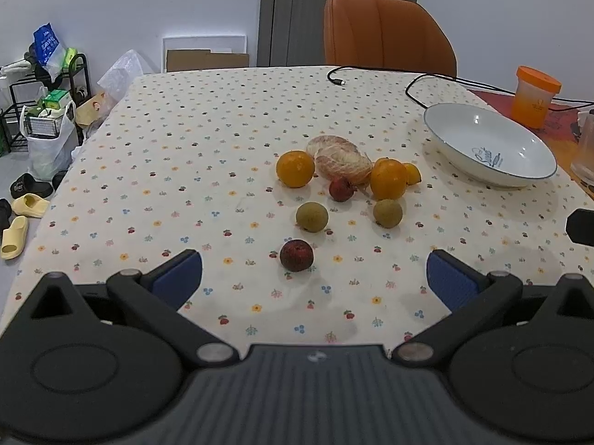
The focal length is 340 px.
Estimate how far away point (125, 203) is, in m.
0.298
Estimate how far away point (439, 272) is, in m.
0.127
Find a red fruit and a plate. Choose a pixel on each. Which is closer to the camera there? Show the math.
Red fruit: at (297, 257), depth ~ 25.4 cm
Plate: at (489, 147), depth ~ 47.2 cm
Depths: 25.4 < 47.2
Closer: red fruit
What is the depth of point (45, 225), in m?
0.252
